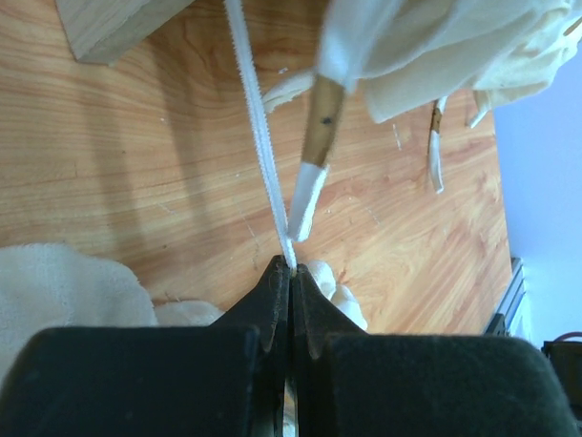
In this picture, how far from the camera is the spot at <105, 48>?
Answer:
5.3 in
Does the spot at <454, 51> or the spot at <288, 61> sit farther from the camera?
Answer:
the spot at <288, 61>
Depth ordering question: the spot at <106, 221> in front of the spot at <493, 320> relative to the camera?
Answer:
yes
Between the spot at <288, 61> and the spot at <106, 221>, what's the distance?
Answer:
6.1 in
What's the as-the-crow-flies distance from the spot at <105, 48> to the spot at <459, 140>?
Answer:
18.2 in
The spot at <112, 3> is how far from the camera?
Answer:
4.7 in
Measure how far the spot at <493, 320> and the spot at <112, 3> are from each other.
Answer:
24.8 in
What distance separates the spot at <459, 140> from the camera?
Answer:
19.4 in
